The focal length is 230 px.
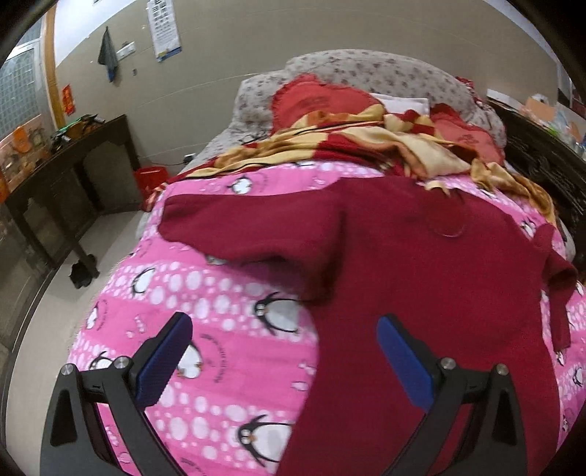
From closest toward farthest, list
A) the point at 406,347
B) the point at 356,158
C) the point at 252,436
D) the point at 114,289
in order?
the point at 406,347 < the point at 252,436 < the point at 114,289 < the point at 356,158

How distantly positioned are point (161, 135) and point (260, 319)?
153.6 centimetres

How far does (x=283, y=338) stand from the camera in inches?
8.47

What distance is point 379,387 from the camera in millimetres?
161

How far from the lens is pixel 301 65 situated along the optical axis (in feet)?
2.25

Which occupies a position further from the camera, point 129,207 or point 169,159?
point 129,207

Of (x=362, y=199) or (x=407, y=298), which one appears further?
(x=362, y=199)

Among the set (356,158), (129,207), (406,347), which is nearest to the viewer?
(406,347)

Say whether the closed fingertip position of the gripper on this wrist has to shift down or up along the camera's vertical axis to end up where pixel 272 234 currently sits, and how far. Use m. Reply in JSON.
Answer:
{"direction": "up", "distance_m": 0.052}

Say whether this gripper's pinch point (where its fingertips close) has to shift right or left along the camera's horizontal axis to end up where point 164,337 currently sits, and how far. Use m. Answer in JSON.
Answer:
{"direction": "left", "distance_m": 0.051}

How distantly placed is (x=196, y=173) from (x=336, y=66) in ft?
2.37

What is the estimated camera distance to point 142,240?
36.7cm

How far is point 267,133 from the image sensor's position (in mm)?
785

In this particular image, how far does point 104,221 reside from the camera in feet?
5.08

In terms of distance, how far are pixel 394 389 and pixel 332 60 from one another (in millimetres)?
1016

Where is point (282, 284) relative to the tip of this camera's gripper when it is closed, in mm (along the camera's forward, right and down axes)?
(127, 0, 5)

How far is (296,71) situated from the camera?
70.2 centimetres

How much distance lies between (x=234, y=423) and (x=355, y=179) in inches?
12.86

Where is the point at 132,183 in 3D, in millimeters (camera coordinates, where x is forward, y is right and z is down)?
(1461, -1215, -542)

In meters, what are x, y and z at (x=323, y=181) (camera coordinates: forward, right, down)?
(0.336, 0.064, -0.109)

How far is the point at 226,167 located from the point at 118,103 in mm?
1517

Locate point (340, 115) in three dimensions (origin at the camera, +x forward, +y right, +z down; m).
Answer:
(0.499, 0.151, -0.355)

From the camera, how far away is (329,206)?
0.25m

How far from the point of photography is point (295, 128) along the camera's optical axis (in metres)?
0.55

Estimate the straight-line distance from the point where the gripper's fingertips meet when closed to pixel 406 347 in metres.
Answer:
0.07

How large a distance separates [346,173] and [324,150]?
0.217 feet
